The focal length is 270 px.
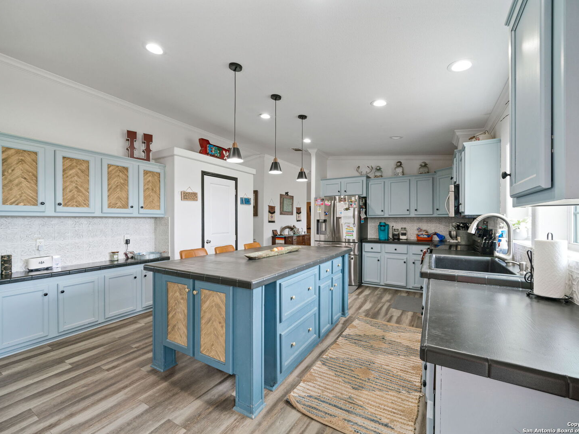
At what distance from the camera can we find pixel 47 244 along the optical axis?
2.90 metres

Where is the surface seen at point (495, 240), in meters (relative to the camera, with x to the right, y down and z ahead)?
(2.08, 0.24, 2.82)

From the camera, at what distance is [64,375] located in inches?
85.0

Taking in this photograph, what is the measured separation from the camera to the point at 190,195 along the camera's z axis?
3.98 meters

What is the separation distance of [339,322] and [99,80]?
3.85 meters

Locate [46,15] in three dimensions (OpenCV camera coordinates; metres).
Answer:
(-1.75, -1.45, 1.93)

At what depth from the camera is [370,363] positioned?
2.42m

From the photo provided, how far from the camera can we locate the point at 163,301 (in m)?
2.20

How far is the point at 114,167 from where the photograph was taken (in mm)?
3241

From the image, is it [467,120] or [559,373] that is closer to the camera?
[559,373]

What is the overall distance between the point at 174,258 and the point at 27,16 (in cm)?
275

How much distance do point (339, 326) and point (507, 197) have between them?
2240mm

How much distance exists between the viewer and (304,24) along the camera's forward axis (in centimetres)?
197

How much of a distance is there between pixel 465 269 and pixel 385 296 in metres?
2.04

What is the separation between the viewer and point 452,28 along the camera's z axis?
1.98 m

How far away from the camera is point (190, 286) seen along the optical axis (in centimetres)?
203

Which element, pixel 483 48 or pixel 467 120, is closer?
pixel 483 48

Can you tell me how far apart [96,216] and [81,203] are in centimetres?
32

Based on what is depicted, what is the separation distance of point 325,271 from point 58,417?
2300 millimetres

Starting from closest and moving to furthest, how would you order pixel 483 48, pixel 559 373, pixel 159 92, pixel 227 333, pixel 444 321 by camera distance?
pixel 559 373
pixel 444 321
pixel 227 333
pixel 483 48
pixel 159 92

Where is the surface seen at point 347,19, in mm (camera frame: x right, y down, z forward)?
(405, -1381, 1926)

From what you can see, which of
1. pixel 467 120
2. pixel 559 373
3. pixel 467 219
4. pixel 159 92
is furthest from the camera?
pixel 467 219

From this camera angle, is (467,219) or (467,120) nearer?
(467,120)
